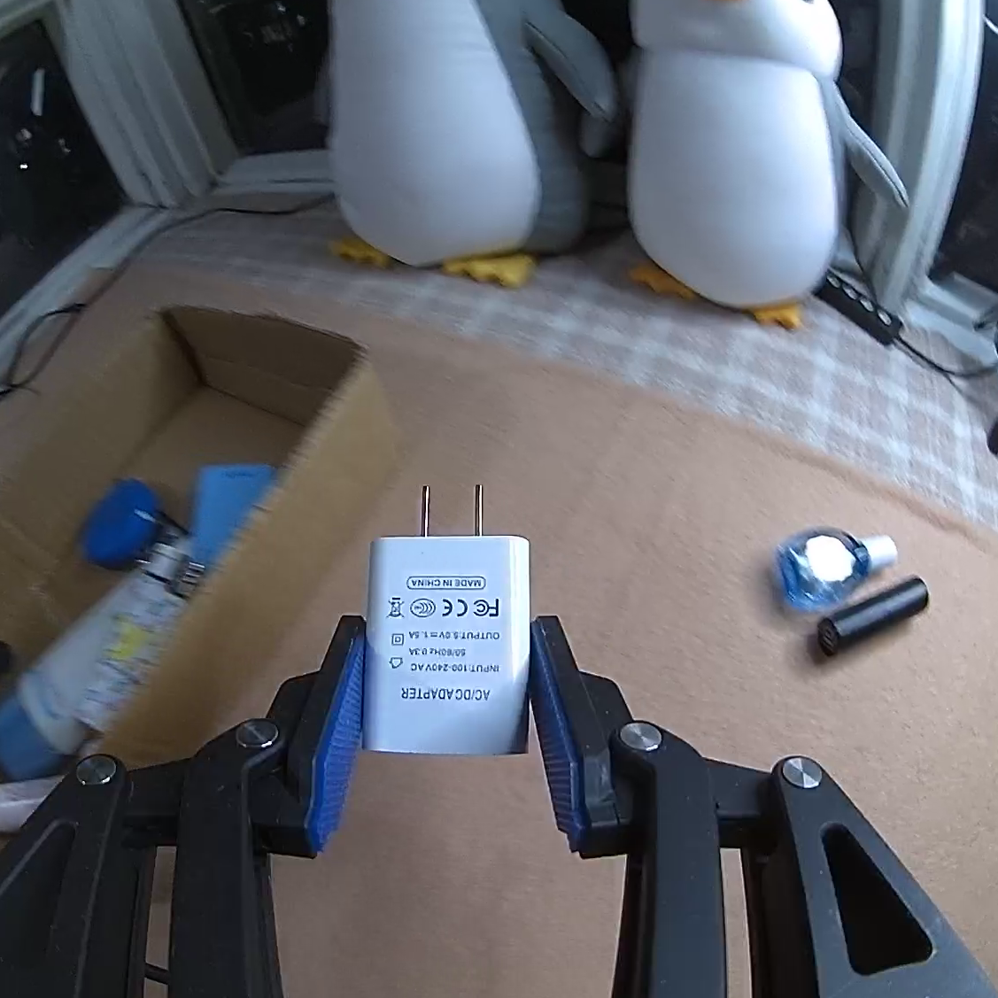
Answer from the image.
Going by the photo, to move the white plug block seen at (446, 616) to where the cardboard box seen at (196, 389) is, would you go right or left?
Answer:
Left.
To get the white plug block seen at (446, 616) onto the cardboard box seen at (196, 389), is the required image direction down or up?
Answer:
Up.
Which way, closer to the camera or farther from it, must the cardboard box seen at (196, 389) be carried to arrive at the white plug block seen at (446, 616)?
Answer:
Closer.
Is the white plug block seen at (446, 616) more than 1 centimetre in width?
Answer:
Yes.
